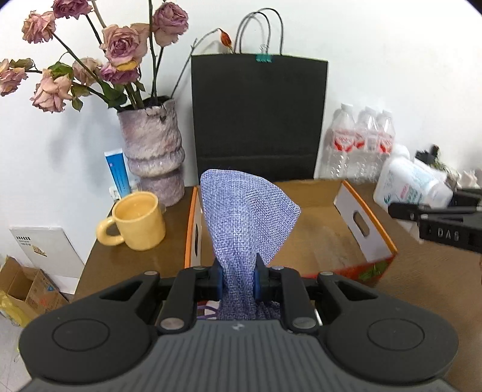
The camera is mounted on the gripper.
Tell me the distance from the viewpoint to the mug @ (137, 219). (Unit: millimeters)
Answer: I'd say 364 mm.
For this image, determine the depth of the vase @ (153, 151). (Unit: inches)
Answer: 16.2 in or so.
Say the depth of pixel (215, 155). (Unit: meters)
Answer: I'd estimate 0.432 m.
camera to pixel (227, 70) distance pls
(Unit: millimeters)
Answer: It's about 345 mm away.
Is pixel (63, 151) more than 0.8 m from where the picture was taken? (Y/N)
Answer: N
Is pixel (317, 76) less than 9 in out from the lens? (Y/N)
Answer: N
